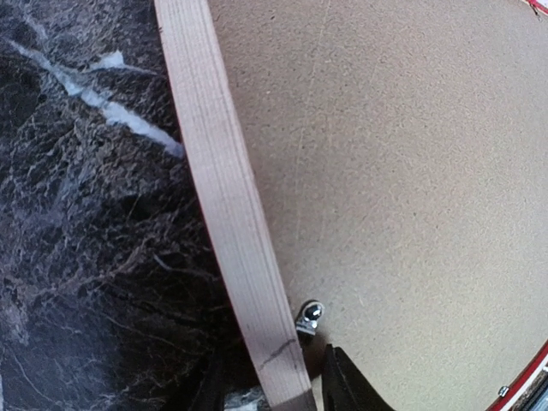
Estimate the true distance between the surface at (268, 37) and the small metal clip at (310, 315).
0.099m
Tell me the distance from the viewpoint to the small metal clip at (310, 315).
0.099m
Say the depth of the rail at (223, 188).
0.078m
